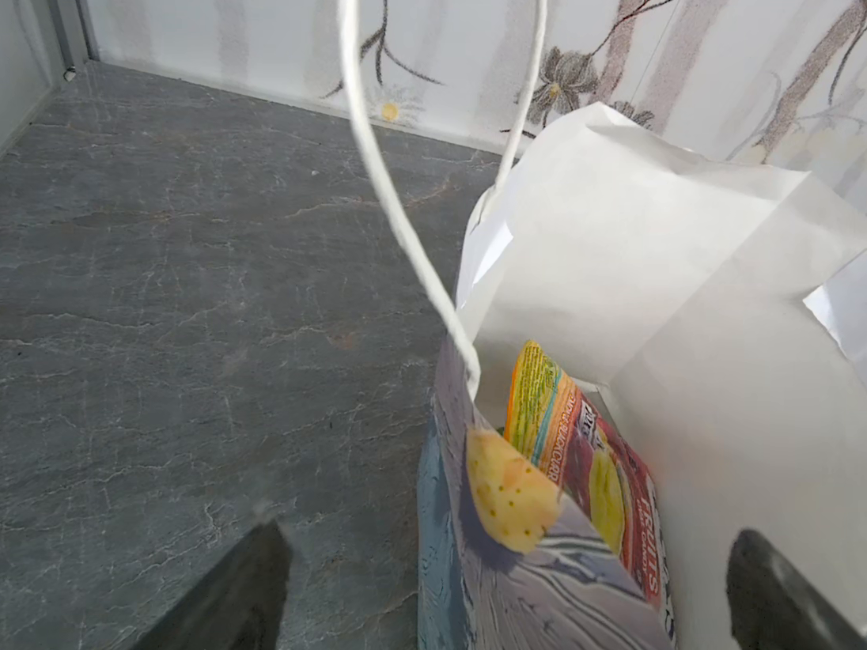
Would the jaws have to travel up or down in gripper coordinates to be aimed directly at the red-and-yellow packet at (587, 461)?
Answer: down
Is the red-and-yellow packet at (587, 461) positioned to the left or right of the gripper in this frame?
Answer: right
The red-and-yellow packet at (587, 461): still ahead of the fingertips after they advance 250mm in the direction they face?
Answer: no
